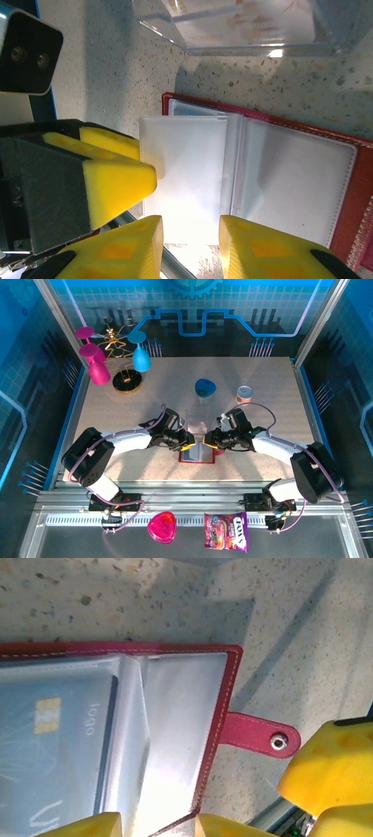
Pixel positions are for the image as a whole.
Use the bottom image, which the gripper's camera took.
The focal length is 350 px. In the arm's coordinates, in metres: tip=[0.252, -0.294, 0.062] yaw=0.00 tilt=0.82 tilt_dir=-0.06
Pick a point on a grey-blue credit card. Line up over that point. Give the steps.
Grey-blue credit card: at (19, 757)
Spot straight below the gripper: (75, 768)
Offset right in the picture ≈ -0.017 m
Offset up in the picture ≈ 0.014 m
Picture right, in the arm's axes = (cos(yaw), sin(yaw)) = (cos(0.00), sin(0.00)) = (1.000, 0.000)
Picture up, in the arm's axes = (-sin(yaw), cos(yaw)) = (0.000, 1.000)
Move = offset right × picture right + offset up × picture up = -0.017 × (1.000, 0.000) + 0.014 × (0.000, 1.000) = (-0.017, 0.014) m
Target = tip + move = (0.252, -0.294) + (-0.017, 0.014) = (0.235, -0.280) m
Distance to move = √((-0.017)² + 0.014²) = 0.022 m
Lined up before moving (within 0.02 m)? 0.022 ≥ 0.02, so no
